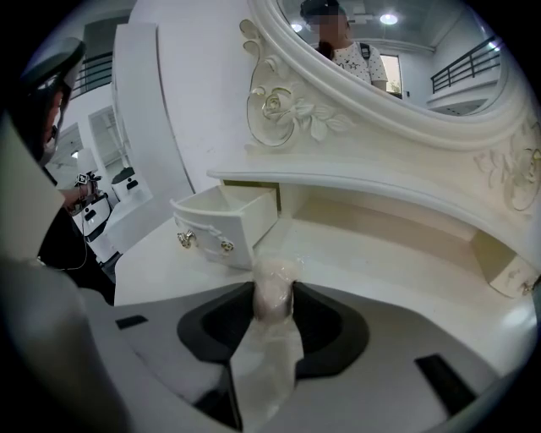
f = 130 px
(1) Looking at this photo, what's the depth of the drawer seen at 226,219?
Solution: 0.115 meters
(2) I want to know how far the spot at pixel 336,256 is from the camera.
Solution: 0.153 meters
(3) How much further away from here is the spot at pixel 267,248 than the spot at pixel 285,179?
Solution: 0.024 meters
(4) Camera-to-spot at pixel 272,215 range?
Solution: 0.201 meters
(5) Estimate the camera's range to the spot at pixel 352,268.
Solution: 0.136 meters
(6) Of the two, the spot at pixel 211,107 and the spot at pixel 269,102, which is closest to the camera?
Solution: the spot at pixel 269,102
